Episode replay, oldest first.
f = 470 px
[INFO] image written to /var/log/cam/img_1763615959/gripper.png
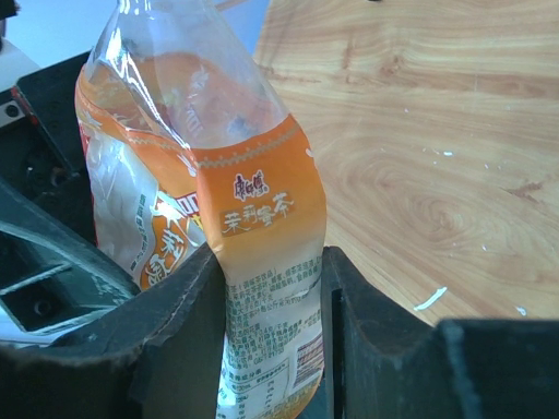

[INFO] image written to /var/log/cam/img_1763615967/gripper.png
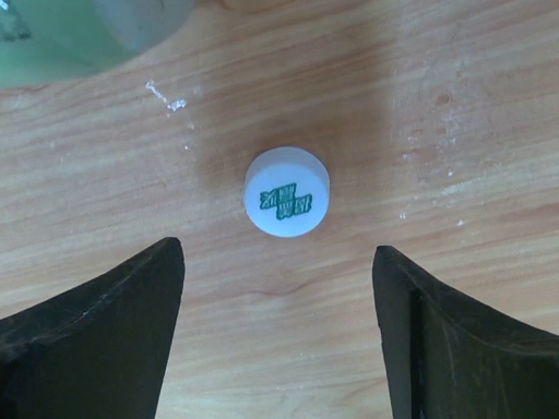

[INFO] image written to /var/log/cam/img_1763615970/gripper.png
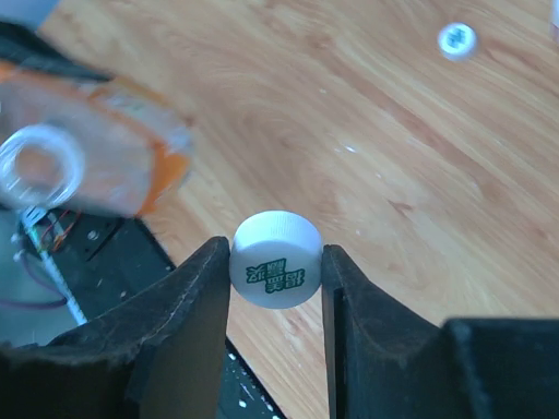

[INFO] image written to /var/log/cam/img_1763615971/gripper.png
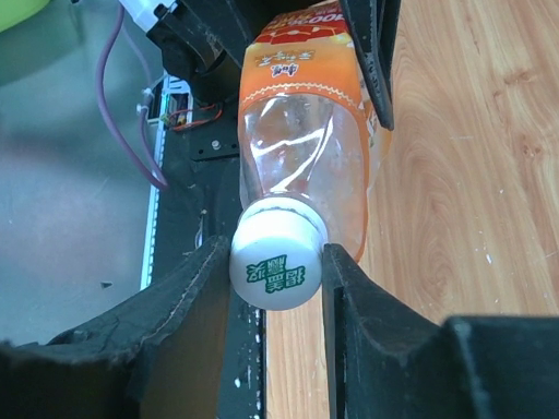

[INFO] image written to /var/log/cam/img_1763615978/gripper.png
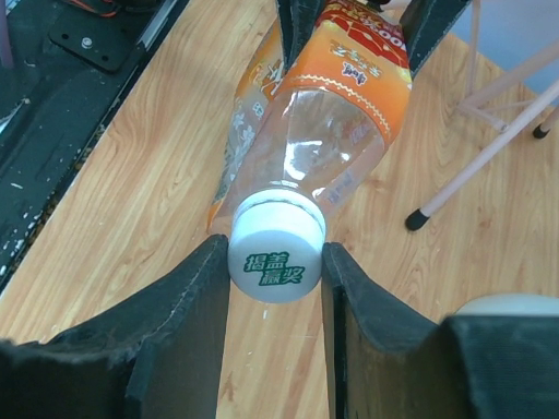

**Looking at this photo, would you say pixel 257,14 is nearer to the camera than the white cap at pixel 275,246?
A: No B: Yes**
A: No

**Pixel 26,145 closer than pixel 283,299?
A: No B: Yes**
A: No

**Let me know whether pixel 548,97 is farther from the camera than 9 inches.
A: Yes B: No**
A: Yes

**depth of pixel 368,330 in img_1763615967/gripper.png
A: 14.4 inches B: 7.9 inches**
B: 7.9 inches

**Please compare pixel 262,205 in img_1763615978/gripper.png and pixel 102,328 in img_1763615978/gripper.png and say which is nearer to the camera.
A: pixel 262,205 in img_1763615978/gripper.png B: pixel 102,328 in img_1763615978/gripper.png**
B: pixel 102,328 in img_1763615978/gripper.png

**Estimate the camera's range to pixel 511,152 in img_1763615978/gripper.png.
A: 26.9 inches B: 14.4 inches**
A: 26.9 inches

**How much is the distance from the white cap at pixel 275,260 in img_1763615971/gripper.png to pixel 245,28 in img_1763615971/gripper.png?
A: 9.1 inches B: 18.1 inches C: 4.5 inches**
C: 4.5 inches

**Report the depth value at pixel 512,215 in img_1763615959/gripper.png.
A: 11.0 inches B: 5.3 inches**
A: 11.0 inches

